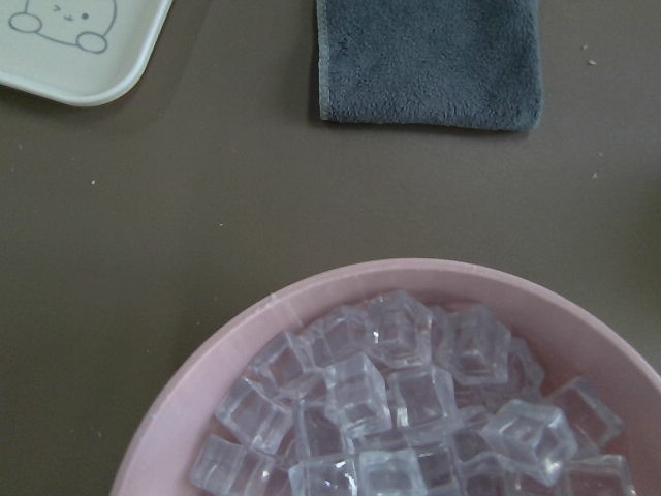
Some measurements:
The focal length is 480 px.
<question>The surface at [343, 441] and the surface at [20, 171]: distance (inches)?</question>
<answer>8.9 in.</answer>
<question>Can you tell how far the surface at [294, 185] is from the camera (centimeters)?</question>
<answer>26.6 cm.</answer>
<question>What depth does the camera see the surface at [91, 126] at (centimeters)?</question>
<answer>26.9 cm.</answer>
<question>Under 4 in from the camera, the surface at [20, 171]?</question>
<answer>No.</answer>
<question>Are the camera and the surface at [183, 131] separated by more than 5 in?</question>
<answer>Yes.</answer>
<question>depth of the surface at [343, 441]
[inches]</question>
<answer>7.5 in.</answer>
